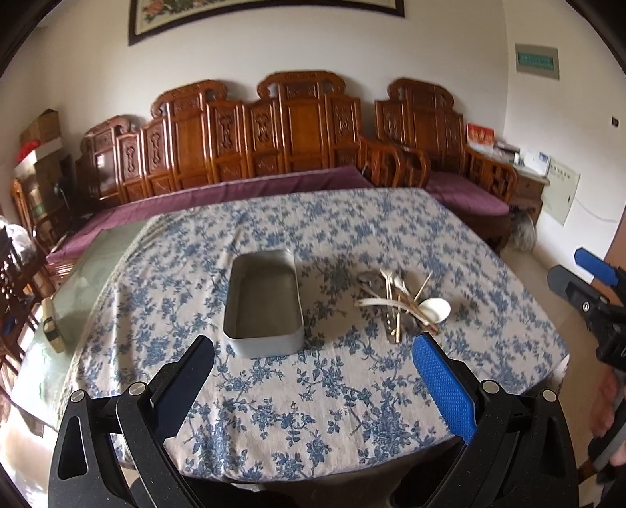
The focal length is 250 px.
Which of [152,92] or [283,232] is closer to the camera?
[283,232]

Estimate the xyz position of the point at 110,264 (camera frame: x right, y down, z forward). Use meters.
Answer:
(-0.620, 0.023, 0.563)

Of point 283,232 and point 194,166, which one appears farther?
point 194,166

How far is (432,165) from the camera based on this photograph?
1.467m

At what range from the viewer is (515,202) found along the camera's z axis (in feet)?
3.764

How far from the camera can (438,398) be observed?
0.254ft

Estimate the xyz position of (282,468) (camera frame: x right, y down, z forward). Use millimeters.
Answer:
(-38, 260, 213)

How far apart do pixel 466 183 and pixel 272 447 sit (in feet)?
5.339

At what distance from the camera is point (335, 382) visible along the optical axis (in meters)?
0.316

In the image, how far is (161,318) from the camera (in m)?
0.409

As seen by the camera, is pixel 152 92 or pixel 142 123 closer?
pixel 152 92

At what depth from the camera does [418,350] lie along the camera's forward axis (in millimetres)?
104

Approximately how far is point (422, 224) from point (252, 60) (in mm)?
1358

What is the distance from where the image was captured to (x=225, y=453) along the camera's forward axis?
0.731ft

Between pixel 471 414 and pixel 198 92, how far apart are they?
166.6 centimetres

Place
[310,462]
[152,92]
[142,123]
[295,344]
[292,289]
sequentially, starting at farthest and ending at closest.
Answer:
[142,123], [152,92], [292,289], [295,344], [310,462]

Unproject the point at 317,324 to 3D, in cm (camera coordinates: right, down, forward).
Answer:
(0.7, 12.0, 40.5)

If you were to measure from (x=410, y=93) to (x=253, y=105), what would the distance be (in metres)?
0.993

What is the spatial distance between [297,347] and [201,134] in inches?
55.63

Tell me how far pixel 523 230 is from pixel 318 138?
1604 mm

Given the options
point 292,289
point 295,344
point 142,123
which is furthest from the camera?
point 142,123

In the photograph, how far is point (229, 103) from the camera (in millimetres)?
1202

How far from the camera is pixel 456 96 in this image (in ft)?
4.240
